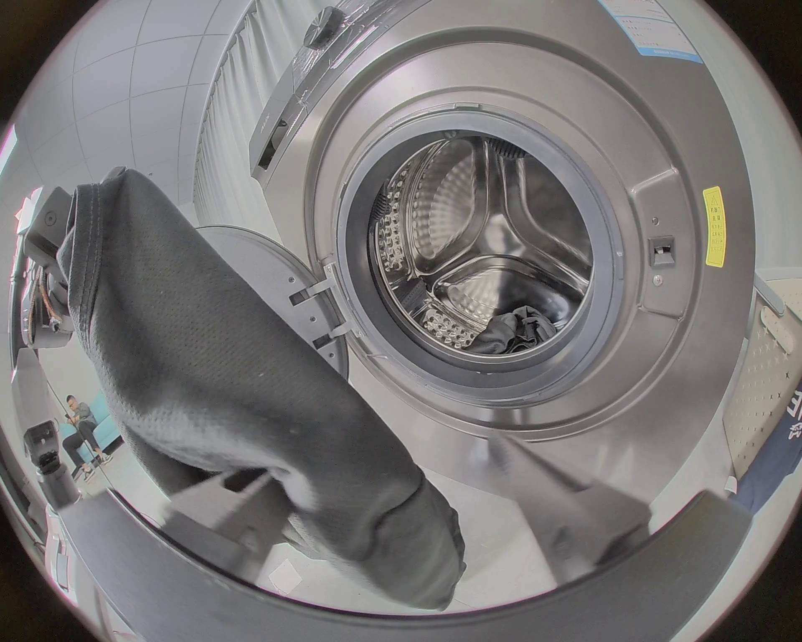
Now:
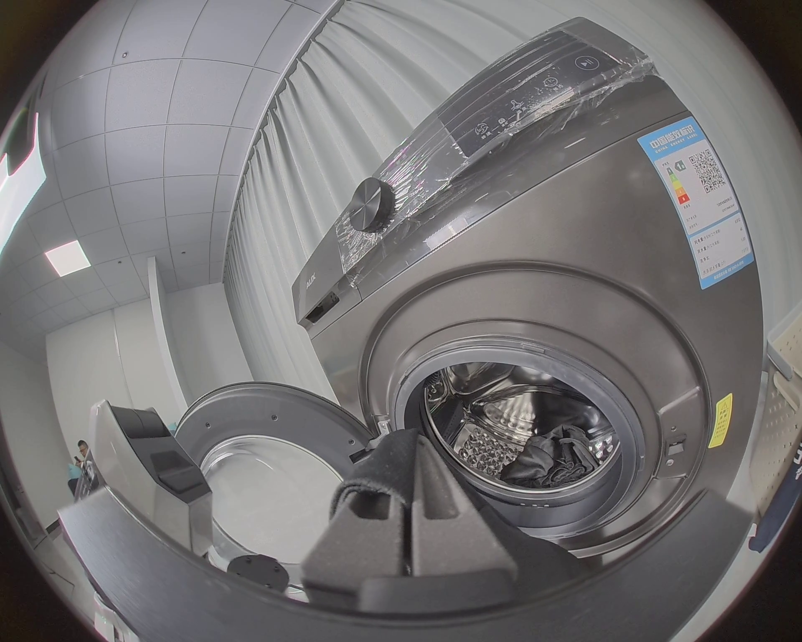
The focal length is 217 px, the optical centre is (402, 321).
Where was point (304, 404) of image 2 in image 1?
[246, 240]
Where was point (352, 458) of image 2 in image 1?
[292, 299]
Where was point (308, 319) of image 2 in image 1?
[261, 165]
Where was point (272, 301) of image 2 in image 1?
[242, 209]
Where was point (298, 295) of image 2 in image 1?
[253, 146]
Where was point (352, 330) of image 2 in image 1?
[298, 156]
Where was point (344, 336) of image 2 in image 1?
[292, 166]
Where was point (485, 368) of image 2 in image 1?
[449, 243]
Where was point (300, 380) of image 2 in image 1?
hidden
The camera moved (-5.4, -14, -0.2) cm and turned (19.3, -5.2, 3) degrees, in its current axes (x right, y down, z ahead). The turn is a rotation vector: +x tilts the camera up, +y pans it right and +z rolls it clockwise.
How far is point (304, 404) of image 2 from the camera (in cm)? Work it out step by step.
Same point in image 1: (246, 240)
Lens distortion: too large to triangulate
Depth ≈ 30.9 cm
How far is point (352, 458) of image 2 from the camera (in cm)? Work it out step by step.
Same point in image 1: (292, 299)
Lens distortion: too large to triangulate
Depth ≈ 30.8 cm
